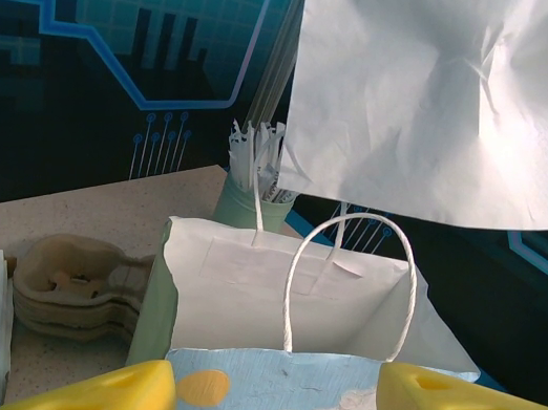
does the gift bag at 229,285 fall within 20 cm of gripper tips
1. Yes
2. No
2
